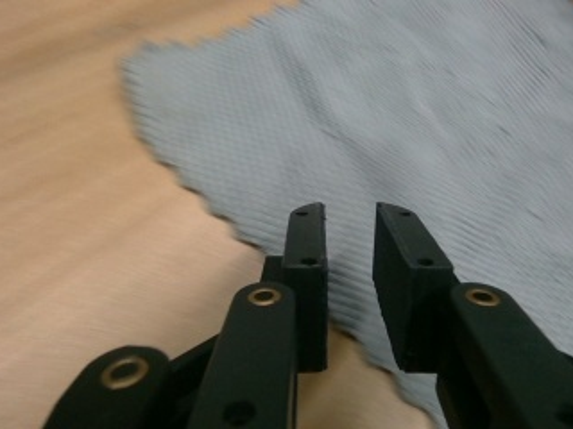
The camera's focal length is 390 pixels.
* **depth of the surface at (x=228, y=233):** 13 cm
* **3D distance between the surface at (x=561, y=238) and the surface at (x=348, y=292):** 10 cm
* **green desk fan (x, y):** green desk fan not found
* **cloth in view:** true
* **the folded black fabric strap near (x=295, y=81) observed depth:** folded black fabric strap not found
